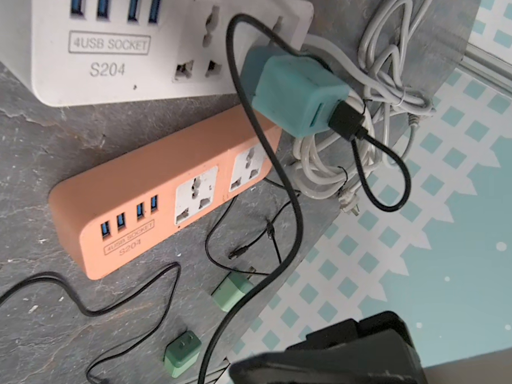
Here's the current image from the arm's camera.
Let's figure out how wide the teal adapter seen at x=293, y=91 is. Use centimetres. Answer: 5.2
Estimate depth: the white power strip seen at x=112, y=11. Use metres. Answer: 0.132
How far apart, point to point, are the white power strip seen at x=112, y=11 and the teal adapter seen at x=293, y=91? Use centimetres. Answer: 8.9
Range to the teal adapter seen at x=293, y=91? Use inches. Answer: 7.3
